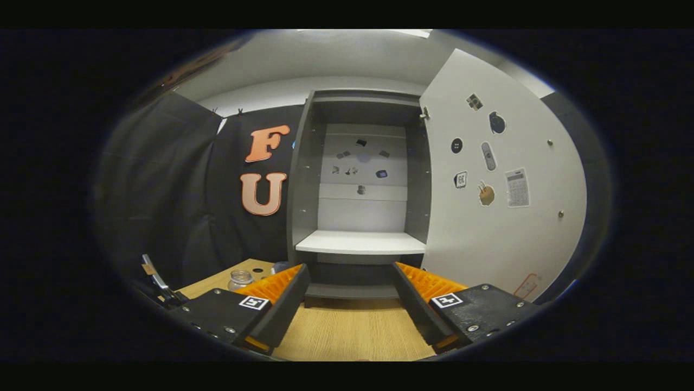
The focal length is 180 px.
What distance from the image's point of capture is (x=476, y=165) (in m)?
0.23

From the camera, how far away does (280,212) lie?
899mm

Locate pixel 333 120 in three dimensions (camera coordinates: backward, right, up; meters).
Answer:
(-0.722, -0.068, 0.419)

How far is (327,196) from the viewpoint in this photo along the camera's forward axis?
29.17 inches

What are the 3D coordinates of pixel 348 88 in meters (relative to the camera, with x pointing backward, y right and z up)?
(-0.533, 0.002, 0.481)

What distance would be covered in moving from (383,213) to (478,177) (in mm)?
522

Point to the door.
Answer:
(504, 206)

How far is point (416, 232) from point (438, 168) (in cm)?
28.7

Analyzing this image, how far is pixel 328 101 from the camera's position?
536 mm

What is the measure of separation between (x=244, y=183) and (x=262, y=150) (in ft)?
0.79

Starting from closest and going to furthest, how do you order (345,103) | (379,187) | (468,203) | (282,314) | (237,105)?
(282,314) → (468,203) → (345,103) → (379,187) → (237,105)

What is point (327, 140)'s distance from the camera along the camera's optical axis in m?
0.77

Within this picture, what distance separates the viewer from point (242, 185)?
0.87 metres

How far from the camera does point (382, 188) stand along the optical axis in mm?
740

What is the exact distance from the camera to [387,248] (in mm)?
454

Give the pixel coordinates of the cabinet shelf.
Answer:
(360, 243)

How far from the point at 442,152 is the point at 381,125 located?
50.2 cm

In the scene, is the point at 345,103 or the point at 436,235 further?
the point at 345,103

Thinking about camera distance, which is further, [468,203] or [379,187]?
[379,187]
